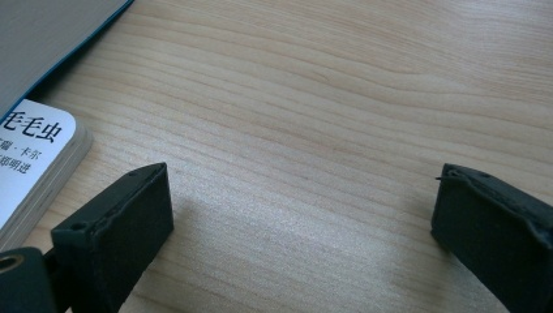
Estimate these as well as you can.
[request] How far is it from the surface at (x=39, y=43) over to the surface at (x=119, y=76) (inches)?
[reply] It comes to 1.1 inches.
[request] Quick one: depth of the surface at (x=63, y=167) (inches)?
[reply] That's 4.0 inches.
[request] How long would a straight line from the surface at (x=131, y=268) to the surface at (x=123, y=39) be (inches)?
[reply] Best guess: 4.7 inches.
[request] Q: distance between the surface at (x=63, y=167) and the surface at (x=252, y=256) (inches)?
[reply] ~3.0 inches
[request] quick q: the surface at (x=131, y=268) farther from cam than the surface at (x=39, y=43)?
[reply] no
[request] Guess how far the surface at (x=119, y=76) is from the lens. (in inches)
[reply] Roughly 5.1 inches from the viewpoint.
